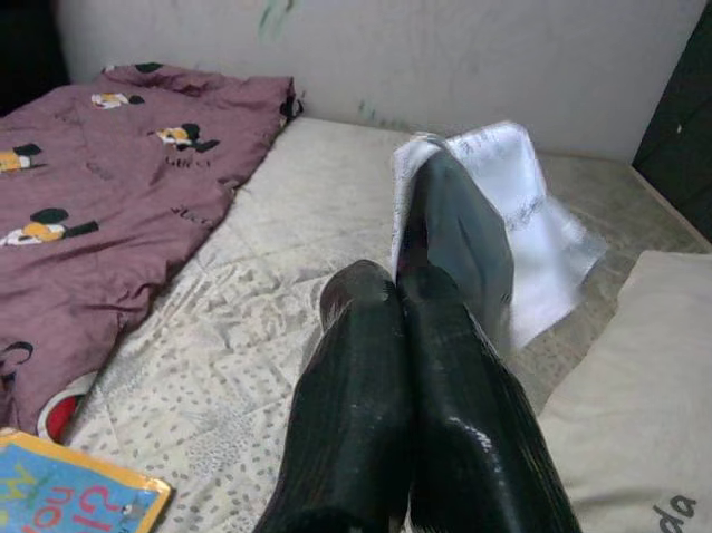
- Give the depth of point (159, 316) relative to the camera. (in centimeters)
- 65.1 cm
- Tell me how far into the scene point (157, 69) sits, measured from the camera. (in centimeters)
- 140.1 cm
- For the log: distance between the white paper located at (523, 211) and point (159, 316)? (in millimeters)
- 617 mm
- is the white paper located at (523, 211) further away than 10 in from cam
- No
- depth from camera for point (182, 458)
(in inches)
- 18.9 in
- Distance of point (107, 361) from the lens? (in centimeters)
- 57.6 cm
